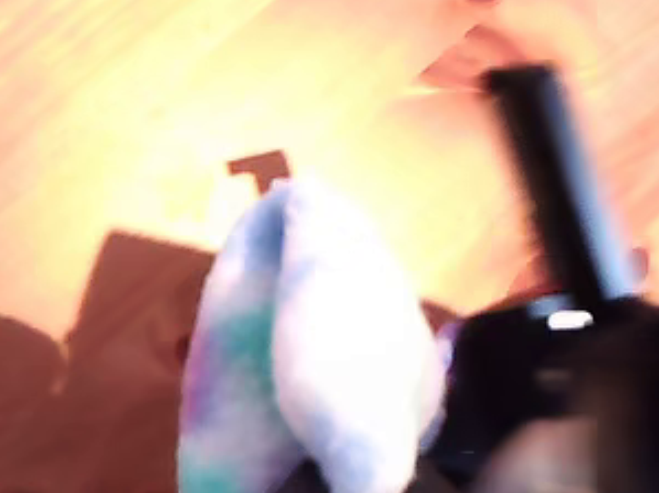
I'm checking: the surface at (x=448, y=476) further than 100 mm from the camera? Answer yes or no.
yes

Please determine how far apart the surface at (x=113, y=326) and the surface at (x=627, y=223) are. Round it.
~18 cm

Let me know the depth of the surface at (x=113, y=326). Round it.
~28 cm

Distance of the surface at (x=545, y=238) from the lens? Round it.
~21 cm

